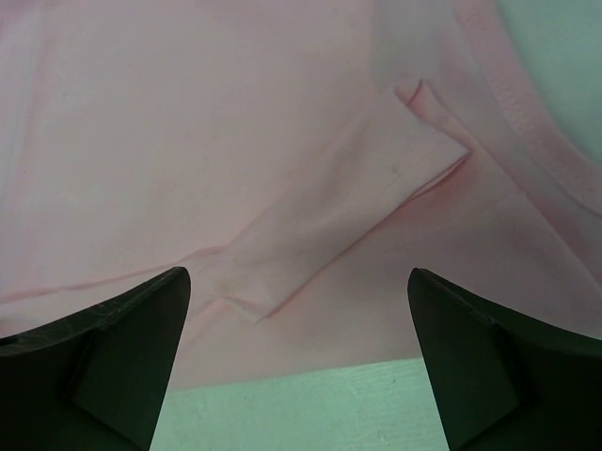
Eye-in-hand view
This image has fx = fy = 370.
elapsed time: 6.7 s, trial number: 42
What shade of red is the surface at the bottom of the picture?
It's pale green, not red.
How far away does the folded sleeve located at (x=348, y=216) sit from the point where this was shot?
The depth at the folded sleeve located at (x=348, y=216) is 8.1 inches.
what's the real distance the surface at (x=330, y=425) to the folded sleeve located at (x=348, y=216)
The surface at (x=330, y=425) and the folded sleeve located at (x=348, y=216) sit about 5.1 inches from each other.
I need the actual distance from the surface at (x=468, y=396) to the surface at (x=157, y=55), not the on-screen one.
The direct distance between the surface at (x=468, y=396) and the surface at (x=157, y=55) works out to 10.3 inches.
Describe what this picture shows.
A pink garment with a folded-over section lies on a pale green surface, with two dark gripper fingers at the bottom edge.
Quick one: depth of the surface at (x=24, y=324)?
The depth of the surface at (x=24, y=324) is 13.9 inches.
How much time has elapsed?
6.7 s
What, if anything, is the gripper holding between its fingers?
The gripper's fingers are apart and don't appear to be holding anything.
